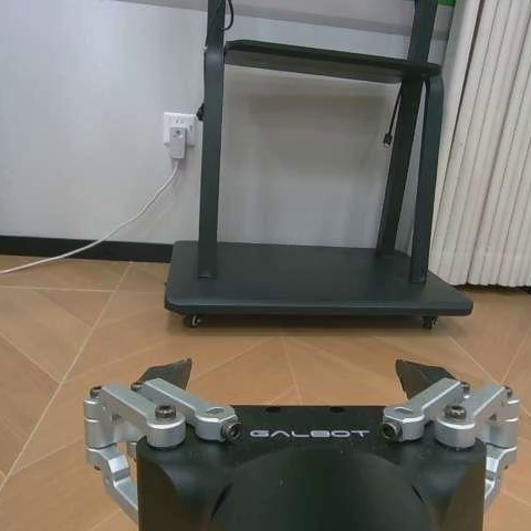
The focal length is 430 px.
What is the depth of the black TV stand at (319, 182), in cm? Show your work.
Real size ≈ 55.4 cm
Edges: (319, 50), (319, 314)
Size in pixels = 314 - 50 = 264 px
Distance = focal length × real size / size in pixels = 430 × 55.4 / 264 = 90.2 cm
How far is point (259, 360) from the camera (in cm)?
85.1
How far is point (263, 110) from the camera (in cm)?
121.3
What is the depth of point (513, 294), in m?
1.336
